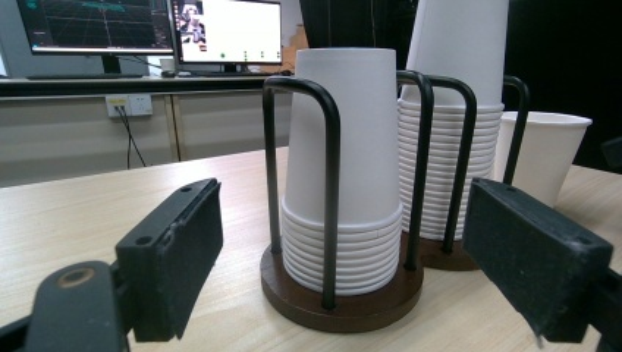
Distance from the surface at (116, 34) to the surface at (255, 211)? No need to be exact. 169 centimetres.
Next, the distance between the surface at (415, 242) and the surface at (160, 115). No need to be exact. 149 centimetres.
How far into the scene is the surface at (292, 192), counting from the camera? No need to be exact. 18 centimetres.
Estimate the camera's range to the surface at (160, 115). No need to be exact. 144 centimetres.
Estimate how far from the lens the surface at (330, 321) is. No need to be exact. 17 centimetres.
